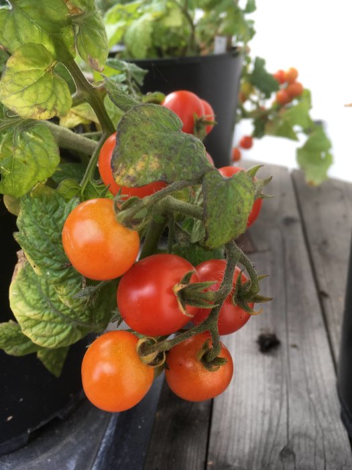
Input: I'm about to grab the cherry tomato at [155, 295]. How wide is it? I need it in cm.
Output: 2.8 cm
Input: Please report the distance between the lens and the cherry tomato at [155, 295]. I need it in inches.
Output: 10.4 in
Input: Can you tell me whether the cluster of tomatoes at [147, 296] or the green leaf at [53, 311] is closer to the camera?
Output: the cluster of tomatoes
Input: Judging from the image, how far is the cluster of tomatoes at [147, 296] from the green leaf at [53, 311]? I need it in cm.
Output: 6.8 cm
